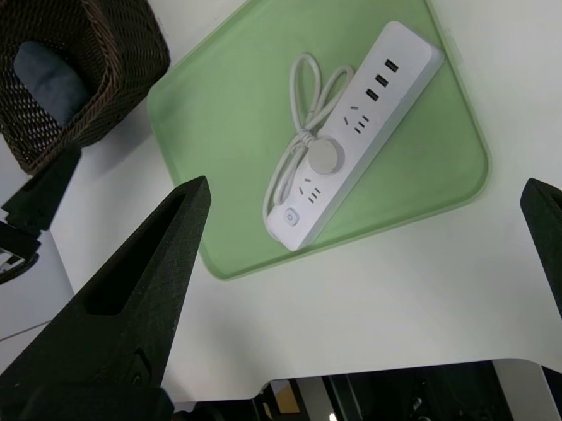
whats closer to the camera the surface at (529,366) or the surface at (502,227)
Reply in plain English. -> Measured from the camera, the closer of the surface at (529,366) and the surface at (502,227) is the surface at (502,227).
How much larger is the depth of the surface at (356,188) than that of the surface at (559,89)? Reply in plain English. -> The surface at (356,188) is farther from the camera than the surface at (559,89) by 0.123 m.
what's the real distance the surface at (529,366) to the surface at (310,3)
Reply in plain English. -> Straight-line distance, the surface at (529,366) to the surface at (310,3): 0.434 m.
